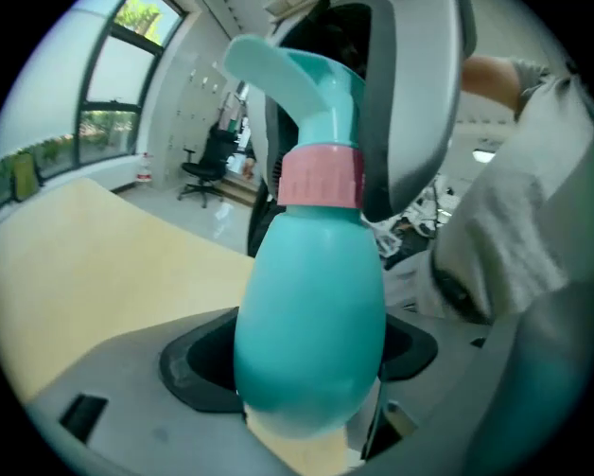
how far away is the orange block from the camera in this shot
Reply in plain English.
I can't tell, because I don't see any orange block.
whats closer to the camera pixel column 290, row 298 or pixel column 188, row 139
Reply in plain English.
I'd say pixel column 290, row 298.
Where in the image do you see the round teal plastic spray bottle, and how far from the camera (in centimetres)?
column 312, row 300, 5.5 cm
